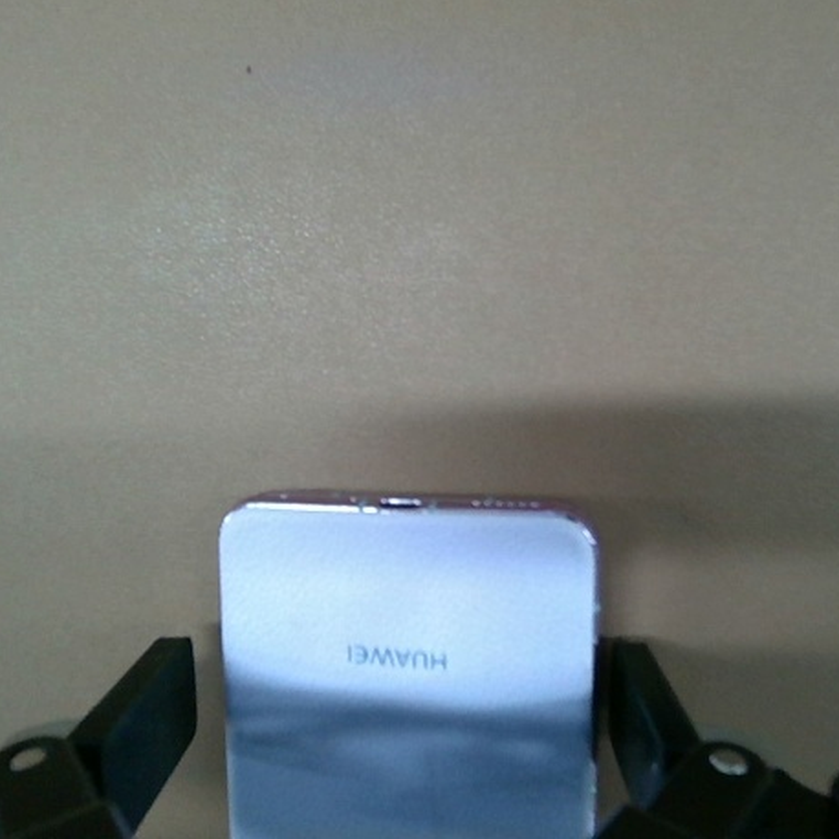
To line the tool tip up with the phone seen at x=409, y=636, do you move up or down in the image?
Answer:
up
